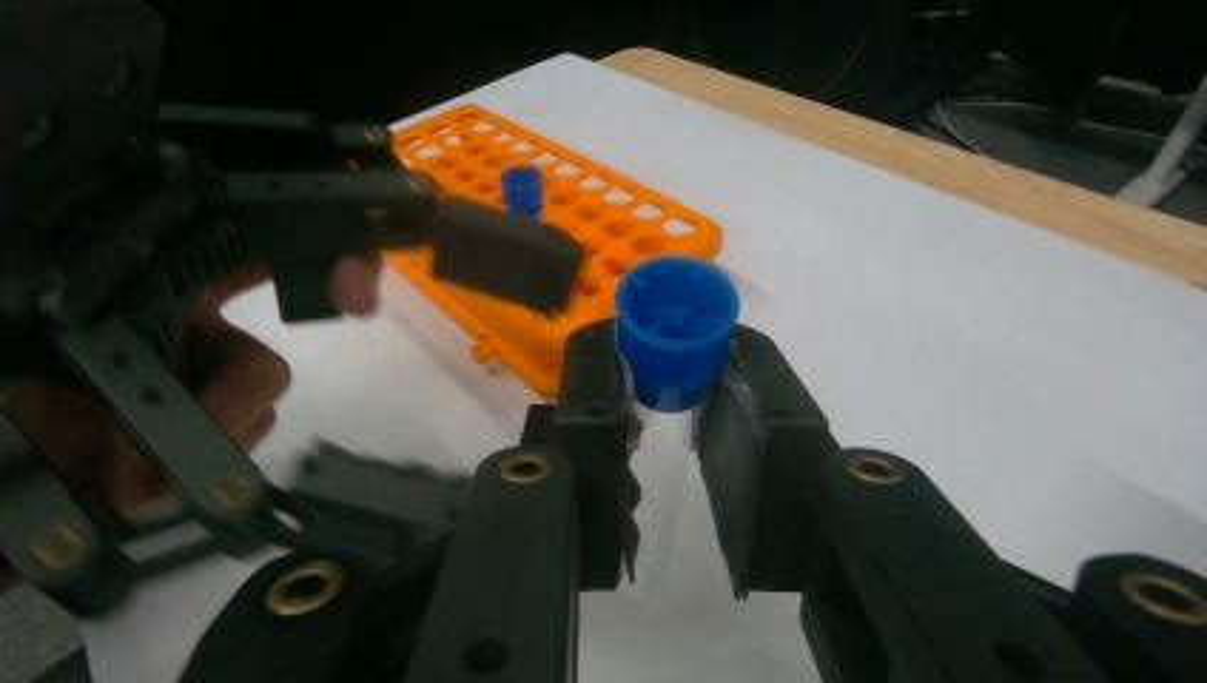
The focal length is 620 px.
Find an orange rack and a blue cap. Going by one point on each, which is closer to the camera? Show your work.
Orange rack: pixel (630, 223), depth ≈ 32.8 cm
Blue cap: pixel (676, 294), depth ≈ 8.0 cm
Comparison: 8.0 < 32.8
Closer to the camera: blue cap
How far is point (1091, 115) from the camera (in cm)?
163.1
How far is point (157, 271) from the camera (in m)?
0.136
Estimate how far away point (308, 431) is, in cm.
30.7
